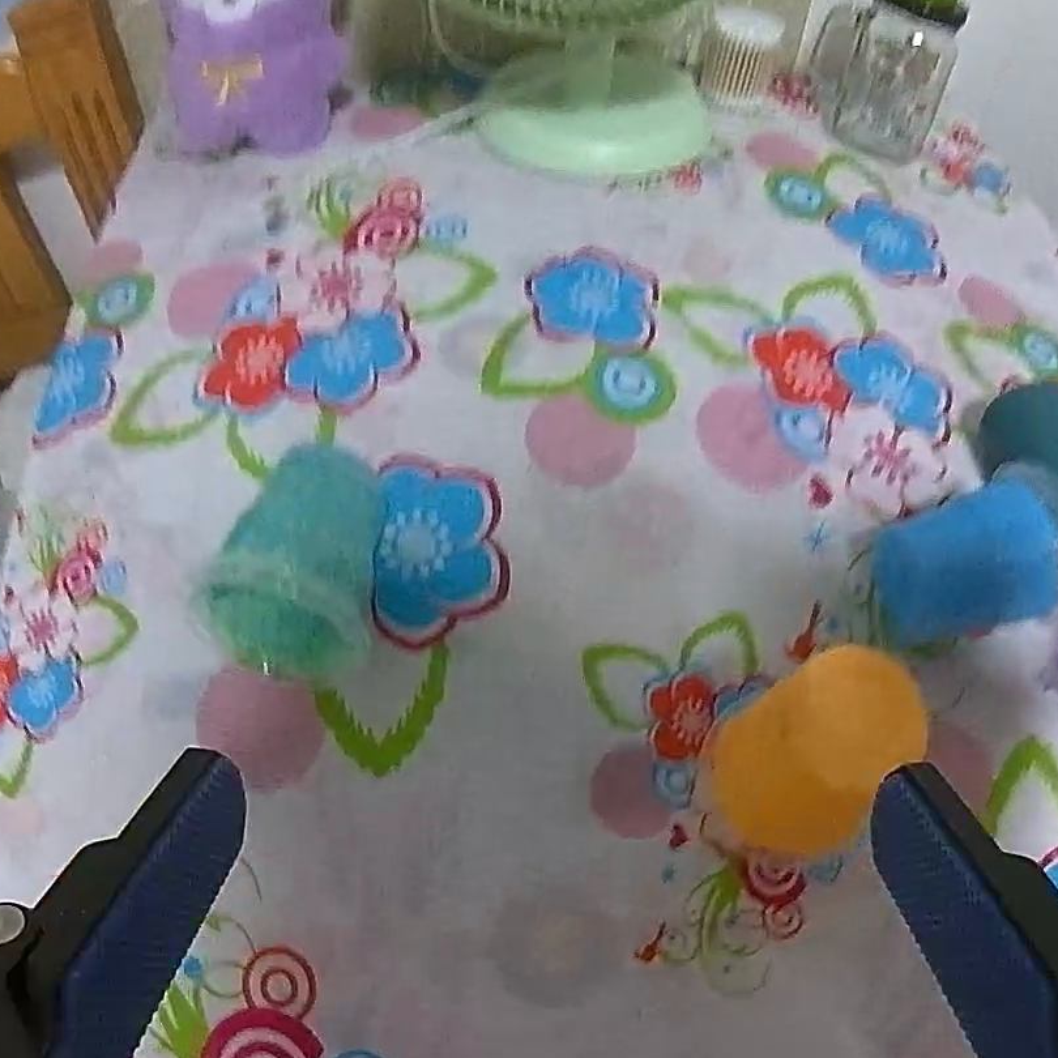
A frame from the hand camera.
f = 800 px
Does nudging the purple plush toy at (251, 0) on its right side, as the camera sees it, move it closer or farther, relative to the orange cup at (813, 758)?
Farther.

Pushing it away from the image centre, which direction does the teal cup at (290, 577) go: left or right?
Left.

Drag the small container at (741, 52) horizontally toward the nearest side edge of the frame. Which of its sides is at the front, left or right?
Right.

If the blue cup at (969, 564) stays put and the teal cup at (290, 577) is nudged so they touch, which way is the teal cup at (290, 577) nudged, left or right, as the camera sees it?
Right.

